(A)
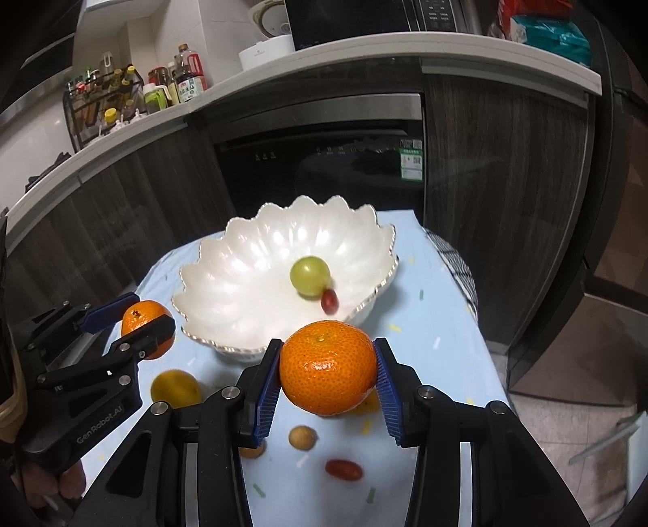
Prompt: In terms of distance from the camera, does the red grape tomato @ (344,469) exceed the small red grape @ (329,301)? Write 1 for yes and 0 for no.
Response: 0

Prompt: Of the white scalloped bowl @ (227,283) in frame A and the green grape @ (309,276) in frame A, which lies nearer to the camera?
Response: the green grape

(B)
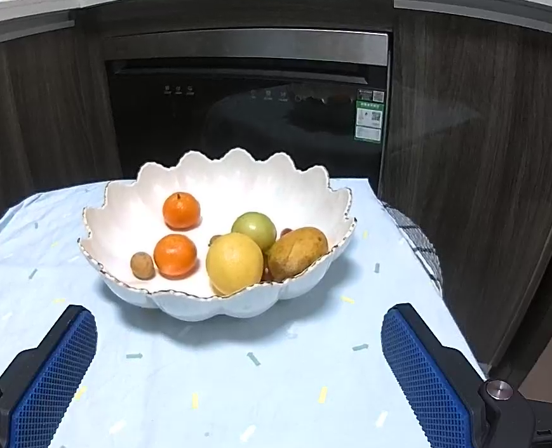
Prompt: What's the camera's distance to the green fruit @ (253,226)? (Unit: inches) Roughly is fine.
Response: 16 inches

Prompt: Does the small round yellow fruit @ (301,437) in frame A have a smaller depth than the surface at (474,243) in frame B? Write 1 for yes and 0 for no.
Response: 1

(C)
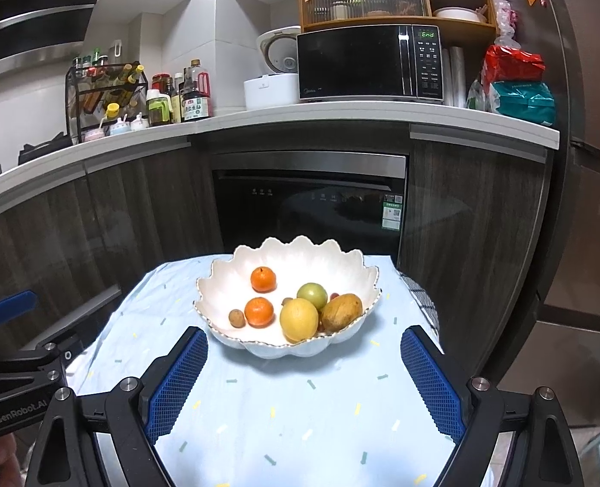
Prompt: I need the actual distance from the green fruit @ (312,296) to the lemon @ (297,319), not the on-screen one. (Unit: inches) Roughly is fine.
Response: 2 inches

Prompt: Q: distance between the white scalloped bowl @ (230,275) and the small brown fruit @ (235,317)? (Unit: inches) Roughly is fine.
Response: 4 inches

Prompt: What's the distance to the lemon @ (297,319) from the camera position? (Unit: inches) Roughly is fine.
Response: 13 inches

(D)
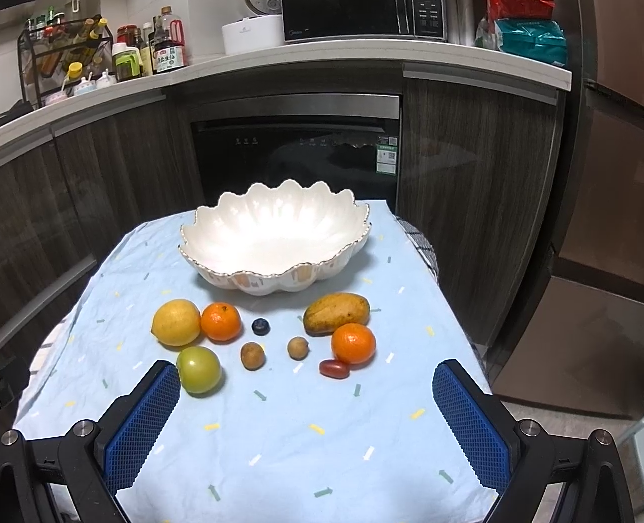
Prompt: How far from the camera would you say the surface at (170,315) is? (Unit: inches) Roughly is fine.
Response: 12 inches

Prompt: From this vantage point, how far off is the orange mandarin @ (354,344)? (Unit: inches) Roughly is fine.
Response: 12 inches

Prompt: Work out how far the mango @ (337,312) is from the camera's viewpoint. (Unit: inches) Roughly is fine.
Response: 13 inches

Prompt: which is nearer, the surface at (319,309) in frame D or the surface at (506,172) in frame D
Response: the surface at (319,309) in frame D

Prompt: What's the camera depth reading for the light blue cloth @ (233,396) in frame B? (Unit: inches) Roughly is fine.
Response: 11 inches

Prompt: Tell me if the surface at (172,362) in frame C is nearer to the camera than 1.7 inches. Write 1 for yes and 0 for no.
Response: 0

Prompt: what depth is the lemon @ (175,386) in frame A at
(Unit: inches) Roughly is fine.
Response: 8 inches

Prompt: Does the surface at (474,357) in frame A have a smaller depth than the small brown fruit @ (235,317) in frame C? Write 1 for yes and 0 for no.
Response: 1

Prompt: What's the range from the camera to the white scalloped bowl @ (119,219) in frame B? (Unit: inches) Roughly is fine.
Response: 17 inches

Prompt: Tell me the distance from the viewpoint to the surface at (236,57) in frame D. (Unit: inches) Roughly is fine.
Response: 23 inches

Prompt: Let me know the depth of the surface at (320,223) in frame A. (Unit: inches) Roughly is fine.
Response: 15 inches

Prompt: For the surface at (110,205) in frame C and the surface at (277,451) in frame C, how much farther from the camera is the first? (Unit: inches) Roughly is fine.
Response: 14 inches

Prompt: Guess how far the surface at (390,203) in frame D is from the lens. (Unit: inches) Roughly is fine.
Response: 27 inches

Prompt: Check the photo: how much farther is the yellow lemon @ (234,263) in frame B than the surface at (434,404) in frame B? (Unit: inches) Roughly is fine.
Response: 11 inches

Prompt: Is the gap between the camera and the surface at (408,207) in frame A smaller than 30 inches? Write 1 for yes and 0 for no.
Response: 1

